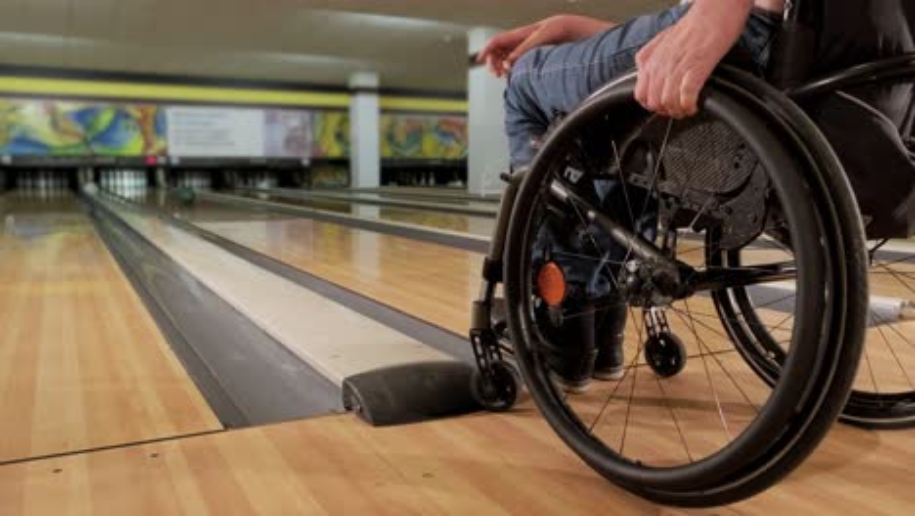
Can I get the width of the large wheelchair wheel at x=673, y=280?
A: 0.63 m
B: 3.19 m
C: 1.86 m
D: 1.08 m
A
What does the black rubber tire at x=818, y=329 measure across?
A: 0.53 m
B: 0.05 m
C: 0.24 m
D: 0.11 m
A
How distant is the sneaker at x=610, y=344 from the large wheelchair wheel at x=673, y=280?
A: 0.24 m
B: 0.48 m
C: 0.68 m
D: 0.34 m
B
